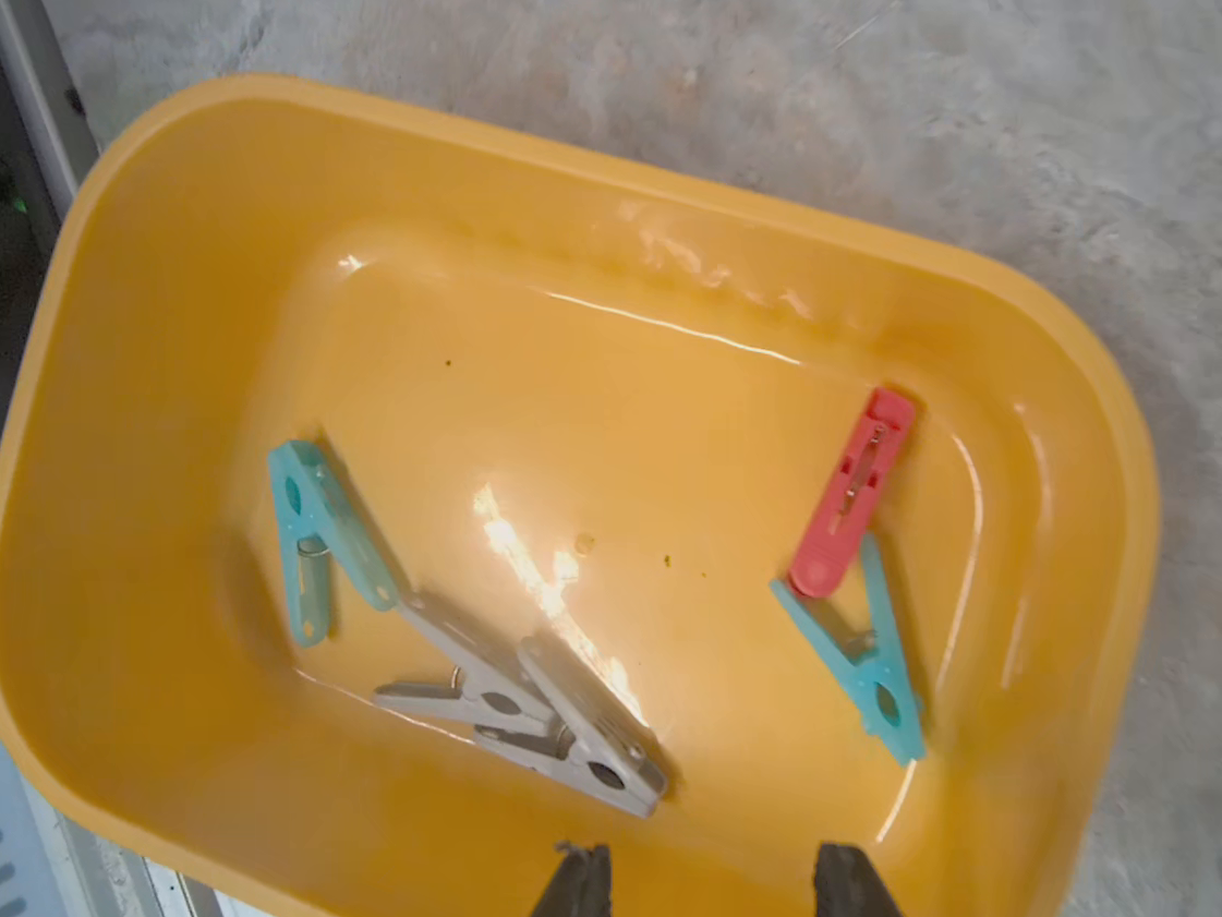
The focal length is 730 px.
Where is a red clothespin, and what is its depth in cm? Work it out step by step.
Location: (855, 494)
Edges: (806, 597), (897, 393)
Size in the image = sqrt((897 - 806)^2 + (597 - 393)^2) = 223 px
True size ≈ 5.8 cm
Distance from the camera = focal length * true size / size in the image = 730 * 5.8 / 223 = 19.0 cm
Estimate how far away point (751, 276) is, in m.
0.186
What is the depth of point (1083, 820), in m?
0.141
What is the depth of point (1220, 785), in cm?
19.6
